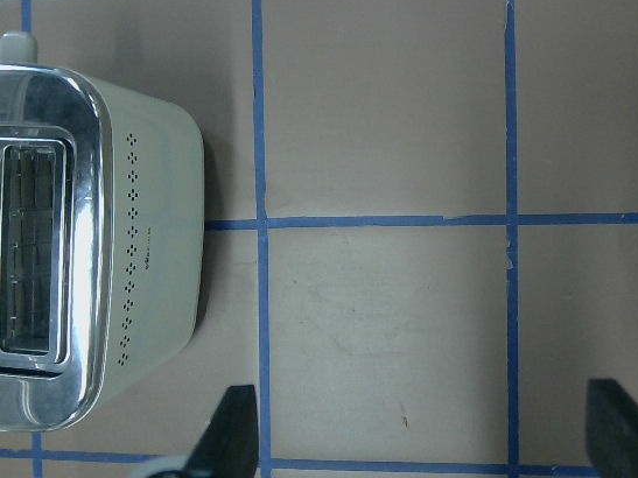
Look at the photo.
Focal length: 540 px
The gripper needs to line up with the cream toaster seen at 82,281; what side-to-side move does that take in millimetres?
Roughly 210mm to the left for the cream toaster seen at 82,281.
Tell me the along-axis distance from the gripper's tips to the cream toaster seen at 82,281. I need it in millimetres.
Looks like 198mm.
